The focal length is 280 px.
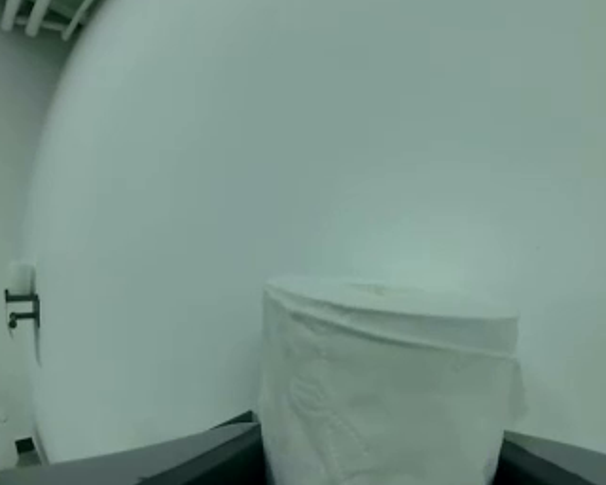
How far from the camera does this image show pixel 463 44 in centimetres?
14.3

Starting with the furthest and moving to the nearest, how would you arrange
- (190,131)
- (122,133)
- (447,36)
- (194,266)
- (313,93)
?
(122,133) > (190,131) > (194,266) > (313,93) > (447,36)

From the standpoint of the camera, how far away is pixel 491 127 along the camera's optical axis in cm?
12.6

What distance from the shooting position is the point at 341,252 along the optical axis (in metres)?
0.164

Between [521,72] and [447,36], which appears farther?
[447,36]

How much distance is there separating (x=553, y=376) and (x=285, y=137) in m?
0.217

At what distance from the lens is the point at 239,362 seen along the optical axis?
0.195 metres

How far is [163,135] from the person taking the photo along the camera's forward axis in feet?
0.988

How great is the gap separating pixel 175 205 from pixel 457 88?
24.2cm

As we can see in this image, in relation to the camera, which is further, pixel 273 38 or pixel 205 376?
pixel 273 38

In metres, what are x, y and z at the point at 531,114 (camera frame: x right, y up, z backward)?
(0.112, 0.072, -0.115)

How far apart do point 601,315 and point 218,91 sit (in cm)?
32.7

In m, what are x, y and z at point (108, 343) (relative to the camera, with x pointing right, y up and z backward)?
(-0.246, -0.114, -0.322)

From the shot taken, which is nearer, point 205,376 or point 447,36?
point 447,36

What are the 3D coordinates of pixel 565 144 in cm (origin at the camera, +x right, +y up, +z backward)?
(12.4, 5.5, -10.3)

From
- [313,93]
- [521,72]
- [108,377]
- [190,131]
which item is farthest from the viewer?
[108,377]

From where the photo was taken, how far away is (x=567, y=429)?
78 millimetres

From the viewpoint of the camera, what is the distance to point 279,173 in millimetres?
202

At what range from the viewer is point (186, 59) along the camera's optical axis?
1.034 ft

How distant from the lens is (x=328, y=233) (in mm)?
171

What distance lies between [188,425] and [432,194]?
0.853 feet

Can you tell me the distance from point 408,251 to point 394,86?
4.08 inches

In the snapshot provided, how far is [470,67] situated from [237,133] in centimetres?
17.5
